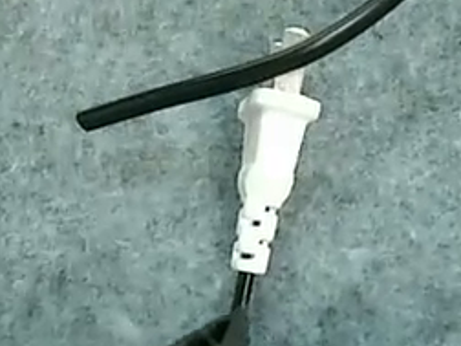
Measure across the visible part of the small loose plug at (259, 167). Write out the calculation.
Real size ~ 4.0 cm
Edges: (232, 249), (291, 74)
Size in pixels = sqrt((291 - 232)**2 + (249 - 74)**2) = 185 px
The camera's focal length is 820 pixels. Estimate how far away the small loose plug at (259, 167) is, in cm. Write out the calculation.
Depth = focal length * real size / size in pixels = 820 * 4.0 / 185 = 17.7 cm
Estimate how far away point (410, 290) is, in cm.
17.8
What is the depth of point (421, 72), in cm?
18.9
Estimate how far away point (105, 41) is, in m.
0.204
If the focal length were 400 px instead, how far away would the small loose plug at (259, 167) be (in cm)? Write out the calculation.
Depth = focal length * real size / size in pixels = 400 * 4.0 / 185 = 8.6 cm
